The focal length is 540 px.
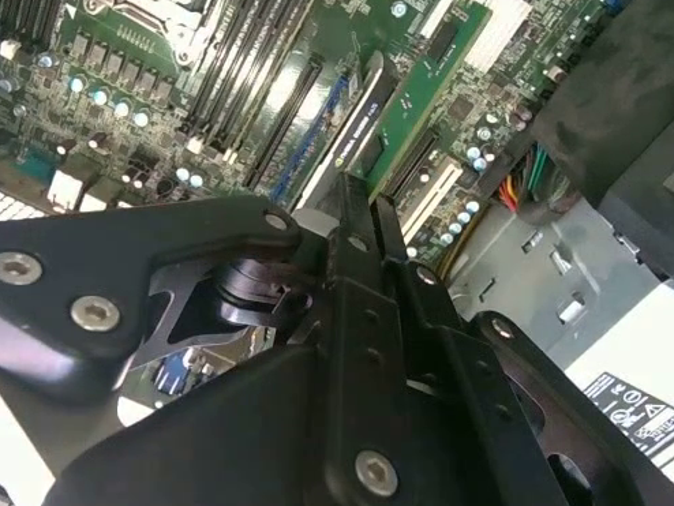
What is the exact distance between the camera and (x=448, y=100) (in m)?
0.315

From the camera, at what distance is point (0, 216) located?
0.300 metres

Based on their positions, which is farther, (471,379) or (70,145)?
(70,145)

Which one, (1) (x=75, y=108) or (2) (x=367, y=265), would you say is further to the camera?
(1) (x=75, y=108)

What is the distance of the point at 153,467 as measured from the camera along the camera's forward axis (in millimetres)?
61

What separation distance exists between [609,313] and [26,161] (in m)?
0.339

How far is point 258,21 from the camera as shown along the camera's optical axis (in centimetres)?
29.3

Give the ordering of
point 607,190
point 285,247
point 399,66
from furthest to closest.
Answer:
point 399,66, point 607,190, point 285,247

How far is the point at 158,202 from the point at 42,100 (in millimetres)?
92

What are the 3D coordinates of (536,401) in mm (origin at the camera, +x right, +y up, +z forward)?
(40, -30, 111)

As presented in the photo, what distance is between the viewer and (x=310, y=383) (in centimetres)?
8.4

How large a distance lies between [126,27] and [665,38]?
27.0 centimetres

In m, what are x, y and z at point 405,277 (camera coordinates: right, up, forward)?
(0.016, -0.006, 0.128)

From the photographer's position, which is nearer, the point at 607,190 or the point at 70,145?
the point at 607,190

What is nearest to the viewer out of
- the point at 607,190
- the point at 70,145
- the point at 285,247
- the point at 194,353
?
the point at 285,247

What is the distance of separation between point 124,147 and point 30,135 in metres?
0.061

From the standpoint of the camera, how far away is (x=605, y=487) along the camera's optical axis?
0.096 metres

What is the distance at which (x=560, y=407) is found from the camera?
10.8 cm

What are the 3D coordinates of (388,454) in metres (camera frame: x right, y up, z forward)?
(0.006, -0.026, 0.069)

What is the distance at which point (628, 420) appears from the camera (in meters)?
0.241

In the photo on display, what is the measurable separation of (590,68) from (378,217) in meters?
0.180

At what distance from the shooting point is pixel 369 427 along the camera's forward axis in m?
0.072

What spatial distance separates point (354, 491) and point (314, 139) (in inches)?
11.11
